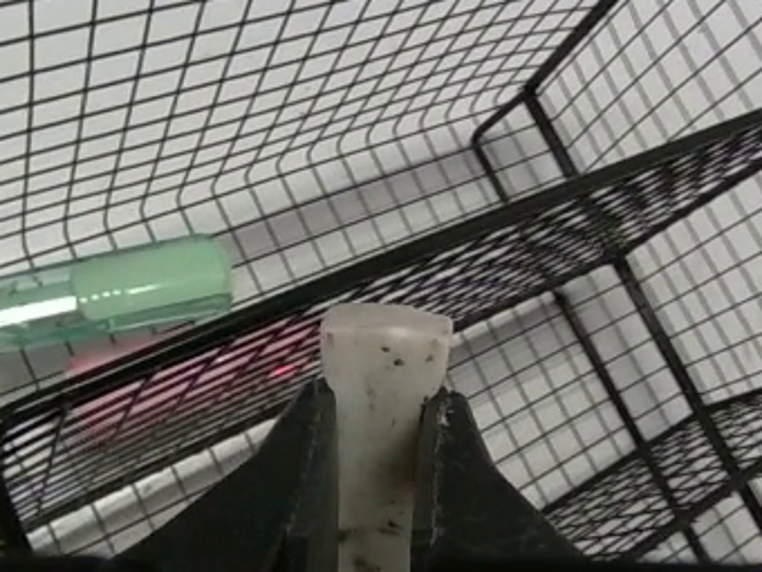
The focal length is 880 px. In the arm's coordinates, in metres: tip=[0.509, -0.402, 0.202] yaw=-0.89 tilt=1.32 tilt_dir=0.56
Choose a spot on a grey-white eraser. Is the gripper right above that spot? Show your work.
Grey-white eraser: at (386, 346)
Where the gripper would land: (388, 410)
Error right in the picture: about -0.005 m
Error up in the picture: about 0.007 m
Picture right, in the arm's axes = (cos(yaw), sin(yaw)) = (cos(-0.89), sin(-0.89)) = (0.629, -0.777)
Picture up, in the arm's axes = (-sin(yaw), cos(yaw)) = (0.777, 0.629)
Move = error right * picture right + error up * picture up = -0.005 * (0.629, -0.777) + 0.007 * (0.777, 0.629) = (0.002, 0.008) m
Goal = tip + move = (0.509, -0.402) + (0.002, 0.008) = (0.511, -0.394) m
Distance to move = sqrt(0.002^2 + 0.008^2) = 0.008 m
Lined up (within 0.02 m)? 0.008 < 0.02, so yes
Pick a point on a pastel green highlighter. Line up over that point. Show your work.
Pastel green highlighter: at (90, 299)
Where the gripper would land: (388, 410)
Error right in the picture: about -0.044 m
Error up in the picture: about 0.077 m
Picture right, in the arm's axes = (cos(yaw), sin(yaw)) = (cos(-0.89), sin(-0.89)) = (0.629, -0.777)
Picture up, in the arm's axes = (-sin(yaw), cos(yaw)) = (0.777, 0.629)
Move = error right * picture right + error up * picture up = -0.044 * (0.629, -0.777) + 0.077 * (0.777, 0.629) = (0.032, 0.083) m
Goal = tip + move = (0.509, -0.402) + (0.032, 0.083) = (0.541, -0.319) m
Distance to move = sqrt(0.032^2 + 0.083^2) = 0.089 m
Already lined up (within 0.02 m)? 0.089 >= 0.02, so no
